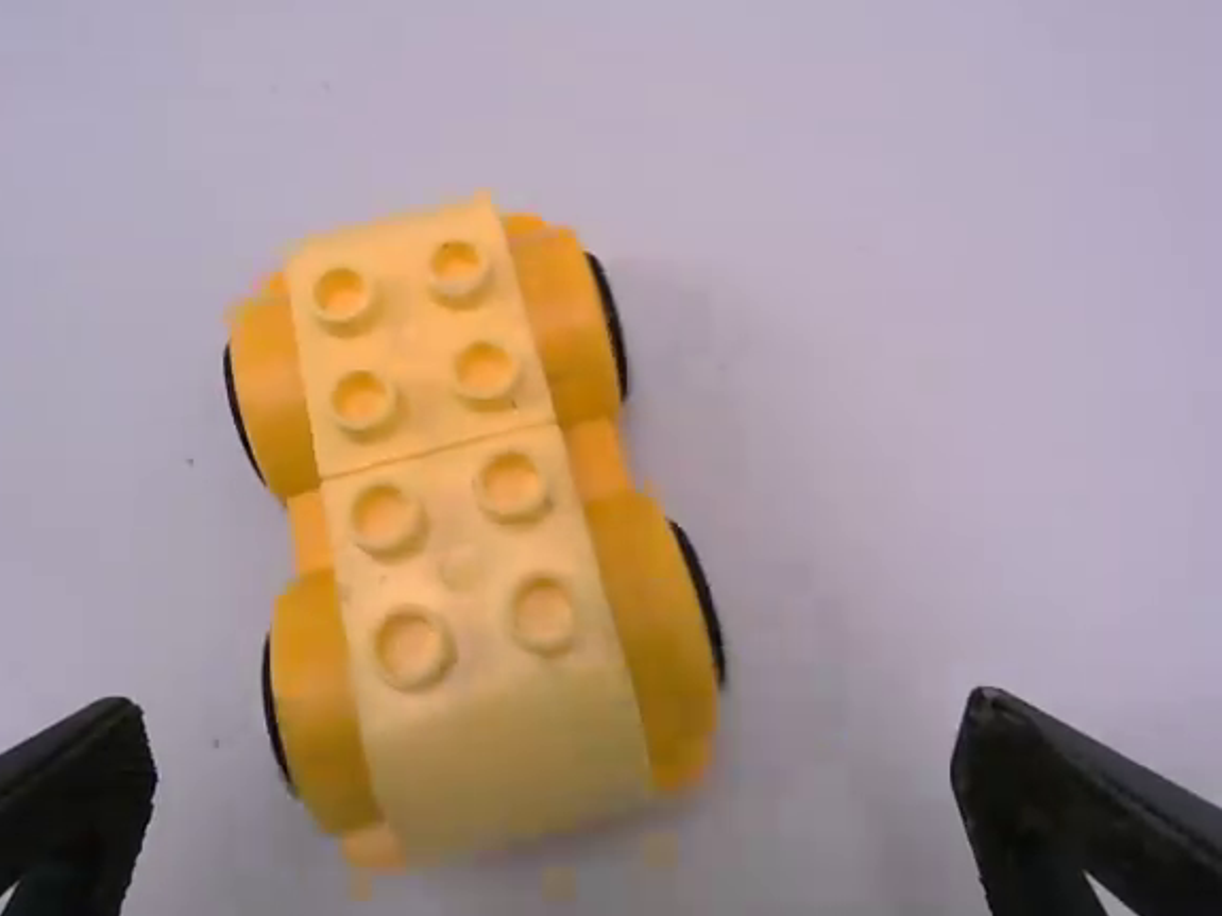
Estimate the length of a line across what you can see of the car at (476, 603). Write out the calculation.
Real size ≈ 8.4 cm
Endpoints: (385, 220), (533, 840)
Apparent size = √((533 - 385)² + (840 - 220)²) = 637 px
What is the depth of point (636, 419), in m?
0.148
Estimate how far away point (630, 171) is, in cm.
16.9
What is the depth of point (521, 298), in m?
0.113
